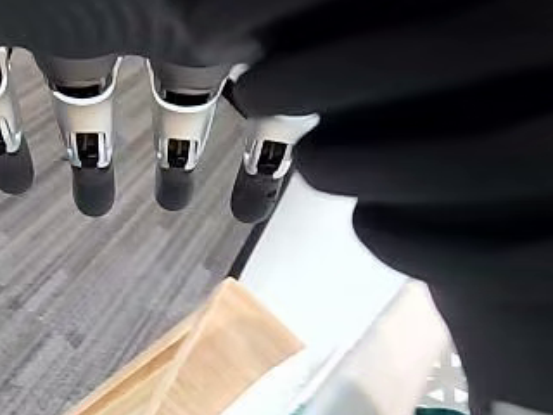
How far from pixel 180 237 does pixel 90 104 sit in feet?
2.704

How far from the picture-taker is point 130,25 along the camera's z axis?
73 mm

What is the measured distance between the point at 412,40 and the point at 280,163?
0.325 ft

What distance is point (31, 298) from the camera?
667 mm

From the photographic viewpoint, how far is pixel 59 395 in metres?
0.612

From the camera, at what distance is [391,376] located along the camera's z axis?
0.114 m

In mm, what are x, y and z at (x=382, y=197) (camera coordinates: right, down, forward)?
(13, -1, 68)

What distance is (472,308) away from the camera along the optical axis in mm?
67

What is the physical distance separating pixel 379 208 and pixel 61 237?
0.774 metres

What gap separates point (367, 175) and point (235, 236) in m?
1.016

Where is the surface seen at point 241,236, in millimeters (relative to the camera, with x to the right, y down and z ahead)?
(-77, 62, 1085)

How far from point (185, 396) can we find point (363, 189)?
18.6cm

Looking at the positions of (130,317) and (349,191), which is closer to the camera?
(349,191)

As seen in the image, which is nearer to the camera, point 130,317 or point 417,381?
point 417,381

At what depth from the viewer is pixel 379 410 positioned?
0.343ft

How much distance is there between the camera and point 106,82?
0.131 meters

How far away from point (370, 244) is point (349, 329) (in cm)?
6.1

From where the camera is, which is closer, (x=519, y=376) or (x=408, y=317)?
(x=519, y=376)

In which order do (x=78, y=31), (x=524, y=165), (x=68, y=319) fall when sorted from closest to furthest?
(x=524, y=165) → (x=78, y=31) → (x=68, y=319)

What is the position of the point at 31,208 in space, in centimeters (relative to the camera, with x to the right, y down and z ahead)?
(-37.6, 0.0, 75.8)

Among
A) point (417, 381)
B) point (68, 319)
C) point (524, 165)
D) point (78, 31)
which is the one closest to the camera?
point (524, 165)

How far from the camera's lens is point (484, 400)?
70mm

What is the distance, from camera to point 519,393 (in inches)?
2.61
